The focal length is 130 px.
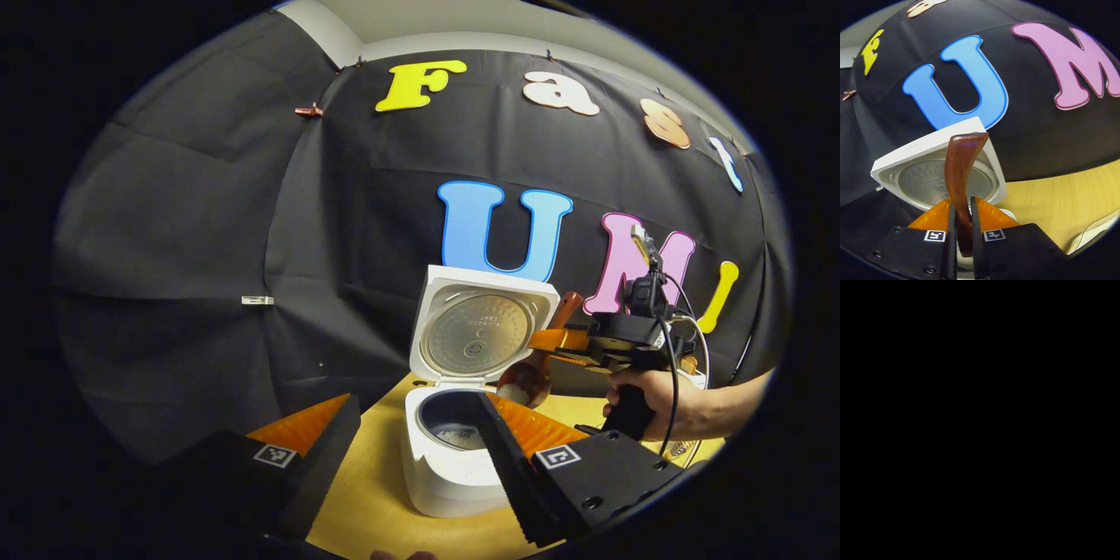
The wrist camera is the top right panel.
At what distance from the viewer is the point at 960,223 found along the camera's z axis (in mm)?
89

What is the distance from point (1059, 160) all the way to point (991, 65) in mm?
400

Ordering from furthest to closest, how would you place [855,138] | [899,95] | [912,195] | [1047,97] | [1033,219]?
[855,138] → [899,95] → [1033,219] → [1047,97] → [912,195]

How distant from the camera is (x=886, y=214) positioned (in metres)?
0.39

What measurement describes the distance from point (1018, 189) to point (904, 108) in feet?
1.96

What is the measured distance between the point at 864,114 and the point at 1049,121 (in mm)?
827

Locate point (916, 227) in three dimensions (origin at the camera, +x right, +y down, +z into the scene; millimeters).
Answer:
(-42, 74, 60)

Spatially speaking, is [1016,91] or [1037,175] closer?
[1016,91]

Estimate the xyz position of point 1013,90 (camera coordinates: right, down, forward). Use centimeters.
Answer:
(8.7, -14.1, 28.4)

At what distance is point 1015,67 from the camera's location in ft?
0.81

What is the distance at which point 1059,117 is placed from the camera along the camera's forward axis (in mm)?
291

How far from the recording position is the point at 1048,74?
23.4cm

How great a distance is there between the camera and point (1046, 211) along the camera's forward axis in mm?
312

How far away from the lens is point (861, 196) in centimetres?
32.0

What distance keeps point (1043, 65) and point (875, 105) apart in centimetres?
66.9

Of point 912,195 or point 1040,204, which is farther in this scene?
point 1040,204

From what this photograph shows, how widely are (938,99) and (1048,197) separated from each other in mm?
546

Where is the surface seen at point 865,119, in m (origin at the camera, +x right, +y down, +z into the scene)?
(-0.600, -0.132, 0.447)

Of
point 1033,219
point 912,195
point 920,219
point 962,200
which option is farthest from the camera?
point 1033,219

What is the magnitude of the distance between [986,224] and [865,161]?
0.72 metres

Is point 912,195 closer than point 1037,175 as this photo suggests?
Yes

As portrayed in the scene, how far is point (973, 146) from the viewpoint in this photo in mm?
85

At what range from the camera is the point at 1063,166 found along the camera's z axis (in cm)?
38.8
